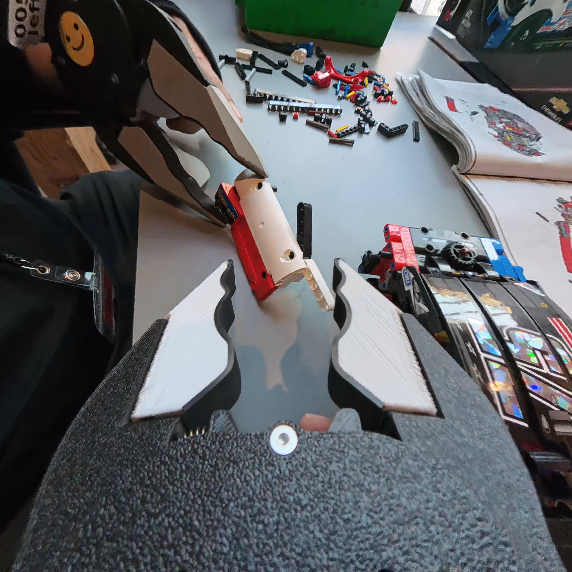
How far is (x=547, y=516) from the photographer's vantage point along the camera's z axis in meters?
0.091

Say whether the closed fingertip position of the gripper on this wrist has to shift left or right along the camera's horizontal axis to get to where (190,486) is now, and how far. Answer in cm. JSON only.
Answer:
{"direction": "left", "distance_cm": 1.7}

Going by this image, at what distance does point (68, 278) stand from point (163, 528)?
0.777ft

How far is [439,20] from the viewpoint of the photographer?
58.7 centimetres

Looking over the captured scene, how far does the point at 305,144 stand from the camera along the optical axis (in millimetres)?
293

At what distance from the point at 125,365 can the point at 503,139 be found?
0.459 metres

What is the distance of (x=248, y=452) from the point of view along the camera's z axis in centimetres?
4.9

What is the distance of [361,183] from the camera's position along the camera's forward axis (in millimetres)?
270

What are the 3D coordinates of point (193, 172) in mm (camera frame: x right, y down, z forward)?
(-85, -104, 220)

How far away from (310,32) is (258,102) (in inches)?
10.67

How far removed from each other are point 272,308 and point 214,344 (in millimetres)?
106

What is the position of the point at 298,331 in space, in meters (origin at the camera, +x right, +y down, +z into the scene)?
(0.009, 0.034, 0.179)

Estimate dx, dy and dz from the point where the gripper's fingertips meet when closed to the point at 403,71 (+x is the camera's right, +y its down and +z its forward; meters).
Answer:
(0.214, -0.374, 0.282)

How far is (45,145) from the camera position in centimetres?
74.5

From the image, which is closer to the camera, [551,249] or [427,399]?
[427,399]

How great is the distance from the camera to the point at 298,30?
17.44 inches

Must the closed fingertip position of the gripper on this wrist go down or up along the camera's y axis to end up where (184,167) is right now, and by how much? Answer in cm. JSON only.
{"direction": "up", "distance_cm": 9.0}

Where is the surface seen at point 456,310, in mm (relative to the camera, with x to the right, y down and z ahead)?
(89, 13, 126)

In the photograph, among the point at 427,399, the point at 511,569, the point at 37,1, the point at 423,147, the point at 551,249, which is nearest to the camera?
the point at 511,569

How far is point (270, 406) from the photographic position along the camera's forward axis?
152 millimetres

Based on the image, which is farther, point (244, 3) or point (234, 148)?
point (244, 3)

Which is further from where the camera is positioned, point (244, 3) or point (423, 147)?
point (244, 3)

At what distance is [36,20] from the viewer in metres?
0.146

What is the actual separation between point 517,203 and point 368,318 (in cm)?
31.0

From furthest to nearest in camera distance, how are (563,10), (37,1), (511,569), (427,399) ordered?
(563,10)
(37,1)
(427,399)
(511,569)

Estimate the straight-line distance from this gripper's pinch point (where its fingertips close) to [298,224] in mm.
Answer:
54

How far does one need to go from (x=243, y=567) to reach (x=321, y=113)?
1.337ft
